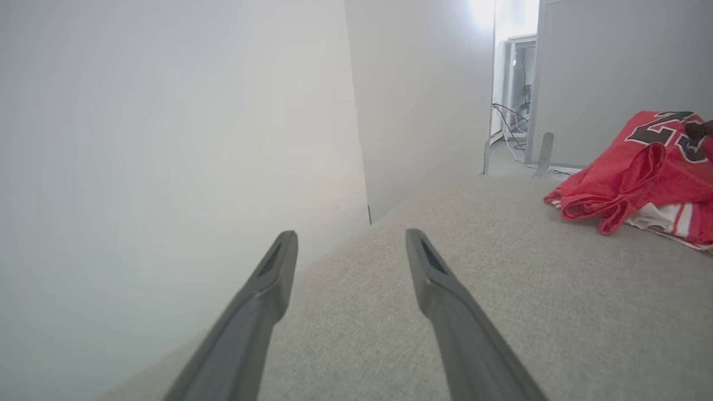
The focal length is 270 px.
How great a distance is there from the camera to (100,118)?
0.298m

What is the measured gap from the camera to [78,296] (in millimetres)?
312

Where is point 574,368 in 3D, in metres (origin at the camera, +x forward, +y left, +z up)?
(0.165, -0.139, -0.113)

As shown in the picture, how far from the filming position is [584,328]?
0.619 ft

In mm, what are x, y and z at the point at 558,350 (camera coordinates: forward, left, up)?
(178, -137, -108)

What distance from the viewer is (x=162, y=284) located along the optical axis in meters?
0.377

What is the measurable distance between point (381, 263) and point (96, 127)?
35.5 centimetres

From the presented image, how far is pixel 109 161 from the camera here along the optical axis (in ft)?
1.037

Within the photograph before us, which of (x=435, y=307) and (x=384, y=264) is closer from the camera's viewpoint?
(x=435, y=307)

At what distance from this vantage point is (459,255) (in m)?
0.292

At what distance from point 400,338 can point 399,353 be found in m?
0.014

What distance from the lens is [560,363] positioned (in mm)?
169

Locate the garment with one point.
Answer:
[640,166]

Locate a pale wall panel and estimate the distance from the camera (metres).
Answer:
(167, 139), 0.355 metres

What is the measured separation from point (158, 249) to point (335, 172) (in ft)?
1.089

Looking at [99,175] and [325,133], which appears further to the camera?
[325,133]

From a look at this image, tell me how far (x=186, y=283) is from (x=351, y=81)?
0.471 metres

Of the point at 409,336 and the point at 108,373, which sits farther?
the point at 108,373

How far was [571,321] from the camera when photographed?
196 mm
